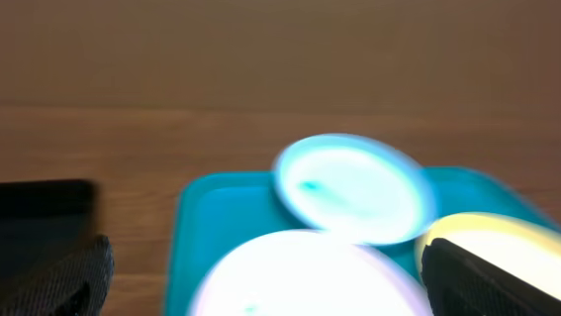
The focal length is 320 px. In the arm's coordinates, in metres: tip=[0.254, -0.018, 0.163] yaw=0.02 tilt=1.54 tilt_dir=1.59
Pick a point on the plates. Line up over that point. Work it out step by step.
Plates: at (353, 182)
Spot straight below the gripper: below the picture
Gap right in the picture: about 0.121 m
Gap up in the picture: about 0.270 m
Picture right, in the arm's axes = (cos(yaw), sin(yaw)) = (cos(0.02), sin(0.02)) = (1.000, 0.020)
Picture up, in the arm's axes = (-sin(yaw), cos(yaw)) = (-0.020, 1.000)
Move = gap right * picture right + gap up * picture up = 0.121 * (1.000, 0.020) + 0.270 * (-0.020, 1.000) = (0.116, 0.272) m
New position = tip + move = (0.254, -0.018) + (0.116, 0.272) = (0.370, 0.254) m
Distance to move = sqrt(0.116^2 + 0.272^2) = 0.296 m
Lined up already (within 0.02 m)? 0.296 >= 0.02, so no
